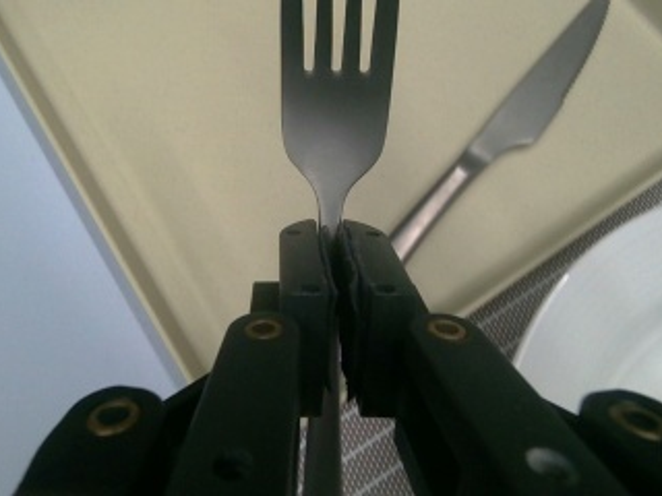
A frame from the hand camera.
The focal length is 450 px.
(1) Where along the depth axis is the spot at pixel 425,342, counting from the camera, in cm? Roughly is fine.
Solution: 7 centimeters.
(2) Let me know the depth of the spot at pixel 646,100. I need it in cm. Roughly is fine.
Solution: 21 centimeters.
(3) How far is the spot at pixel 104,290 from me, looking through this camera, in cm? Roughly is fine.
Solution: 17 centimeters.
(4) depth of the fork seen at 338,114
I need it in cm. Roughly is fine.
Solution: 10 centimeters.
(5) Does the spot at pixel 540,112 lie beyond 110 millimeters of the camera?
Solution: Yes.
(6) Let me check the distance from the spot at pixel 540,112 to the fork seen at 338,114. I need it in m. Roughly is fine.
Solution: 0.14 meters.
